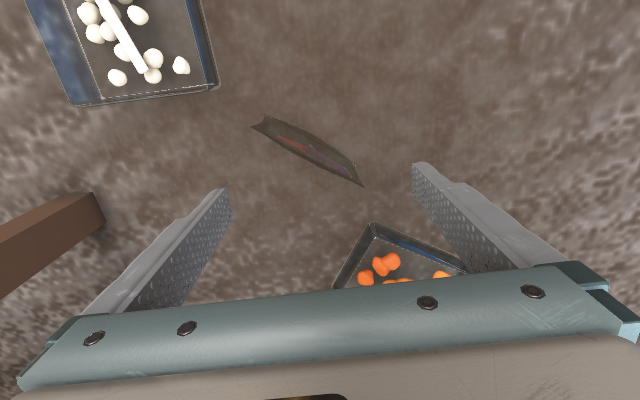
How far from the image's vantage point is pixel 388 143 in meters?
0.397

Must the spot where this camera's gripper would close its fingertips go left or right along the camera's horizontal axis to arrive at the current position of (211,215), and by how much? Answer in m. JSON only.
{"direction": "left", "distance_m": 0.065}

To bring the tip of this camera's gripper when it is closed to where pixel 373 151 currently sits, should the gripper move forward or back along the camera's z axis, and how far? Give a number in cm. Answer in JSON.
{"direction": "forward", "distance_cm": 19.4}

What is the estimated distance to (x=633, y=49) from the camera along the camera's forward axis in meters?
0.349

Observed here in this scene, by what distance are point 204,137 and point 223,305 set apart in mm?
360

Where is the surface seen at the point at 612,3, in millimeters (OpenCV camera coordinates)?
(327, -220, 330)

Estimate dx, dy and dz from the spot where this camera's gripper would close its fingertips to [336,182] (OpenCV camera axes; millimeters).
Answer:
(24, -19, 213)

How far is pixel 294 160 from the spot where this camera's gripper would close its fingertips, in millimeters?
208

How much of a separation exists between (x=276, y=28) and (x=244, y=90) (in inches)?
3.18

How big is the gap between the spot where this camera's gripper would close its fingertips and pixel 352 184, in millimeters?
220

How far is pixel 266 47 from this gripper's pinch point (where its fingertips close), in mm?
234

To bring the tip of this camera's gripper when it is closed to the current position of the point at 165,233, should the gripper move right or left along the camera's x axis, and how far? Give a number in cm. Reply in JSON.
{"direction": "left", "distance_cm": 7.8}

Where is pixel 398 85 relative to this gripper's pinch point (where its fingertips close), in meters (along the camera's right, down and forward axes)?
(0.098, -0.136, 0.159)

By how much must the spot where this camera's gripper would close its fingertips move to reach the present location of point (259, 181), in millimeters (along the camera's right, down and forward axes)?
(-86, -20, 213)

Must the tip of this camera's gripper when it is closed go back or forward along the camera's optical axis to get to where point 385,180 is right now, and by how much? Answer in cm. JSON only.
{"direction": "forward", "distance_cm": 21.1}

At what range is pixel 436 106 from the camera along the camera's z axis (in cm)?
37.7

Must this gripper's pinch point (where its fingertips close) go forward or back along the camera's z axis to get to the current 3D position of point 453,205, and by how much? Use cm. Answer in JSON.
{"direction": "back", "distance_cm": 7.1}

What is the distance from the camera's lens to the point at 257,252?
472 mm

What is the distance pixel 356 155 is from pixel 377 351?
35.8 cm

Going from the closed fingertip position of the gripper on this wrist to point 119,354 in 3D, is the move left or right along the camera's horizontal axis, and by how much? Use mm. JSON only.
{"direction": "left", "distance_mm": 46}
